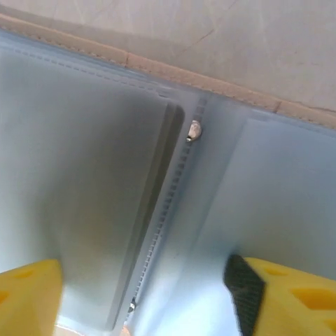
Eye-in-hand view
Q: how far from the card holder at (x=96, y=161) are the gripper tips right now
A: 1.6in.
